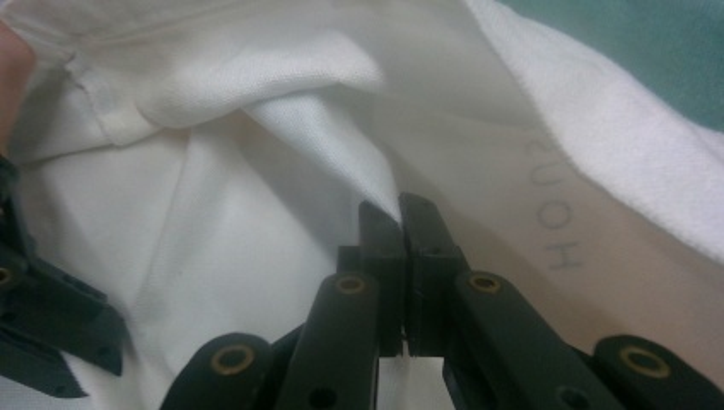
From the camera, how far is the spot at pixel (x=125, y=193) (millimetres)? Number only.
159

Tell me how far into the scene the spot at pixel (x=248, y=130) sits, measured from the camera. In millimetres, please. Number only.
164

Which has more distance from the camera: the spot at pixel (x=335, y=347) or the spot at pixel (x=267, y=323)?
spot at pixel (x=267, y=323)

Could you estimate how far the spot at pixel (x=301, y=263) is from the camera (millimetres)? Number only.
139

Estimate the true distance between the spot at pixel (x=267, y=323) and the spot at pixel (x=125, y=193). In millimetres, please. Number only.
90

